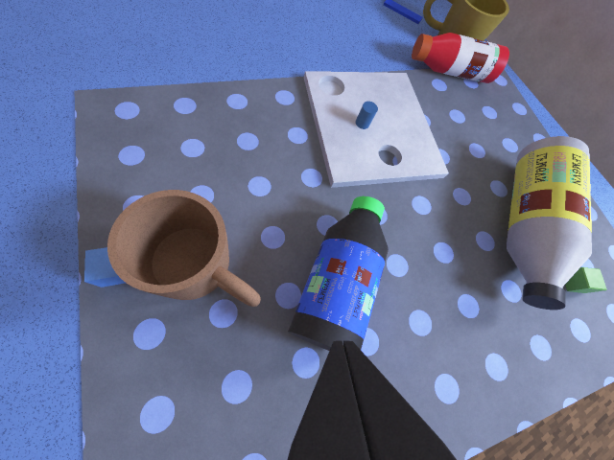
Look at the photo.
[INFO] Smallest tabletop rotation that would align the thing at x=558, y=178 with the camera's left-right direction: 66 degrees
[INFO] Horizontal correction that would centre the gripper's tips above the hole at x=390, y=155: 8.7in
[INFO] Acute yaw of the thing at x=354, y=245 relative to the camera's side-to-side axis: 69 degrees
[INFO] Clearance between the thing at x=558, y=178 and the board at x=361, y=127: 2.9in
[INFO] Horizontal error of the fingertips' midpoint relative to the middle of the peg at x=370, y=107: 9.8in
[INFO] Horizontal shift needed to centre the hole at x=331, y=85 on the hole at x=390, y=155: 4.6in
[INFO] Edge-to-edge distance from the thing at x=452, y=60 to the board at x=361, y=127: 1.1in
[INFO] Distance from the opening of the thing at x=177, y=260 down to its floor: 2.2in
